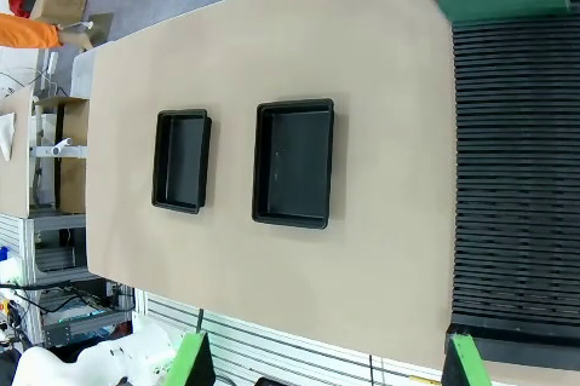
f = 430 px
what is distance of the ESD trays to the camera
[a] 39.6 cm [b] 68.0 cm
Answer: [b]
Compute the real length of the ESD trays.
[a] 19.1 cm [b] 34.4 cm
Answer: [a]
